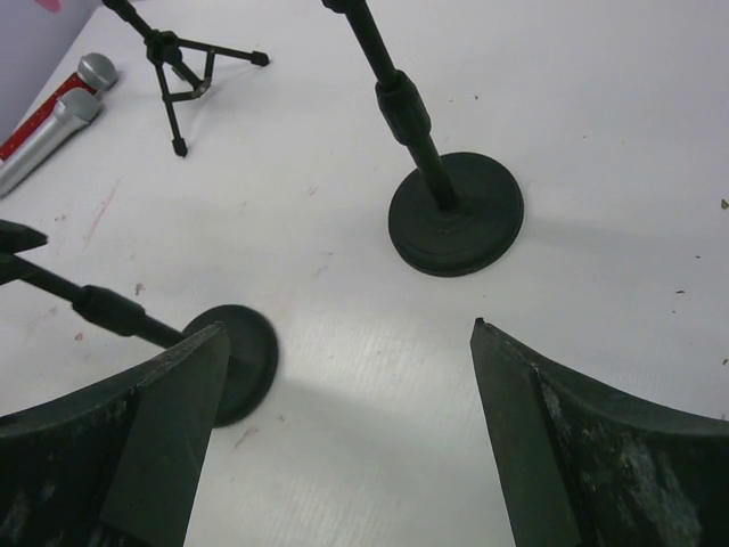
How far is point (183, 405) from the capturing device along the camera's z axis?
0.113 metres

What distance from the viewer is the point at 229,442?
1.226 feet

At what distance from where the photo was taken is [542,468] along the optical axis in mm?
91

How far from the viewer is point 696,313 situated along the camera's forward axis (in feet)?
0.909

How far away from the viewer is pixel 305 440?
1.140ft

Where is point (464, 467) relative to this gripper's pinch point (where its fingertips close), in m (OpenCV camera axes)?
(0.070, 0.108, 0.147)

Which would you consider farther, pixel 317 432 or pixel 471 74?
pixel 471 74

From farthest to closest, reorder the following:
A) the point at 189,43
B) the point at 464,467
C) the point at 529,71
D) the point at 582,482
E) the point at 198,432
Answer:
the point at 189,43, the point at 529,71, the point at 464,467, the point at 198,432, the point at 582,482

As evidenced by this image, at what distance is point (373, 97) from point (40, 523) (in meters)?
0.460

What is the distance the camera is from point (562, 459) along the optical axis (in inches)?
3.24

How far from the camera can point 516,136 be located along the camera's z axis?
37.8cm

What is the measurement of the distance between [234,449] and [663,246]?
0.359 metres

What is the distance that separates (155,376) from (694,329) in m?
0.305

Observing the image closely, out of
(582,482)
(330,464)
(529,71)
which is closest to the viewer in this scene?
(582,482)

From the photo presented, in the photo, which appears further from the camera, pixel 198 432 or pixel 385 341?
pixel 385 341

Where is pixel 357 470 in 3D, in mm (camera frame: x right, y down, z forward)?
(-8, 141, 323)

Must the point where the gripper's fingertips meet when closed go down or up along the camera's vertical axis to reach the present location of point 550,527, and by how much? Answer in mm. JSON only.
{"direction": "down", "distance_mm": 30}

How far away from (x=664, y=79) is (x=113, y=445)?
16.76 inches

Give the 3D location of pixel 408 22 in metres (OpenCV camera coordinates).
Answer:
(0.045, -0.280, 0.490)

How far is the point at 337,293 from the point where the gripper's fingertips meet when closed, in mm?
240

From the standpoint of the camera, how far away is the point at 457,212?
351 mm

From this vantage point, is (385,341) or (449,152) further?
(449,152)

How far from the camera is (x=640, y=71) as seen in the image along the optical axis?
35.6cm

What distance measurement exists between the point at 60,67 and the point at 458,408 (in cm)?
95.0

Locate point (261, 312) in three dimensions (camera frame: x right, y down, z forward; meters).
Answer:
(-0.098, 0.034, 0.414)

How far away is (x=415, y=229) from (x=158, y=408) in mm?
285

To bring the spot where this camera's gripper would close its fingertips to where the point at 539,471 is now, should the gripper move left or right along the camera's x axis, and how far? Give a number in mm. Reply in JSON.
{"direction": "right", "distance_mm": 42}
